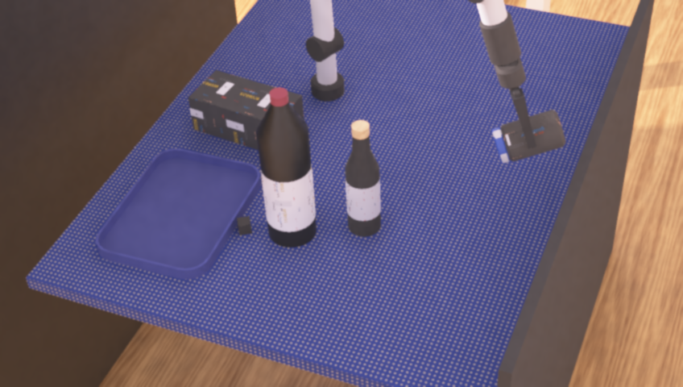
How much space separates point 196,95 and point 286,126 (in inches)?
16.92

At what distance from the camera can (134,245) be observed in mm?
1998

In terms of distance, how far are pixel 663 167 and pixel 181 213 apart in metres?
1.622

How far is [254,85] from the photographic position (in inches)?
86.93

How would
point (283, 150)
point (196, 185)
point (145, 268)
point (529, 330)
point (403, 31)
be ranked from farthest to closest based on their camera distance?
1. point (403, 31)
2. point (196, 185)
3. point (145, 268)
4. point (283, 150)
5. point (529, 330)

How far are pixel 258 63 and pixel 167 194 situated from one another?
44.6 cm

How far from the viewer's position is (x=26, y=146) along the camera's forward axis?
2.146 m

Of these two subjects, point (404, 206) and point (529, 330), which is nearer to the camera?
point (529, 330)

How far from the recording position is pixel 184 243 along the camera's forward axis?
6.545 ft

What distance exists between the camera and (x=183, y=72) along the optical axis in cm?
268.1

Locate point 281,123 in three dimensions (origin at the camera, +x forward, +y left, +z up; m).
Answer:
(1.815, 0.098, 0.114)

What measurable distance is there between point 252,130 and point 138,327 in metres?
0.834

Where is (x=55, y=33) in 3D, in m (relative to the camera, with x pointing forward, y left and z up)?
(2.151, 0.556, 0.310)

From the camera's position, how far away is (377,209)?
1963mm

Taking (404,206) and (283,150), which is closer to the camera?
(283,150)

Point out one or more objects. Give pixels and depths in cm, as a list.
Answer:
- box (233, 107): 215.6 cm
- tray (179, 214): 205.4 cm

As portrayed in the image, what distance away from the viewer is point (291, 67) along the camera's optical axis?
2.389 meters

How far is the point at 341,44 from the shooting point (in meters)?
2.232
